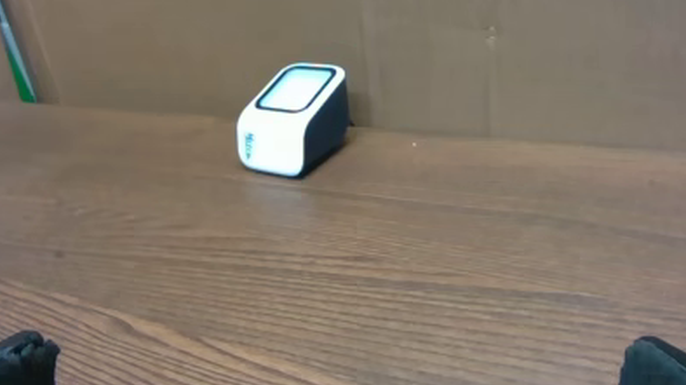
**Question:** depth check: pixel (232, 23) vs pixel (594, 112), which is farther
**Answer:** pixel (232, 23)

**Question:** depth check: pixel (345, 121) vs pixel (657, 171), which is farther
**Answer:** pixel (345, 121)

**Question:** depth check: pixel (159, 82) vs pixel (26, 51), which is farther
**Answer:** pixel (26, 51)

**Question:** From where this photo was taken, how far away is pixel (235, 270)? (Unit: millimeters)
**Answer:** 464 mm

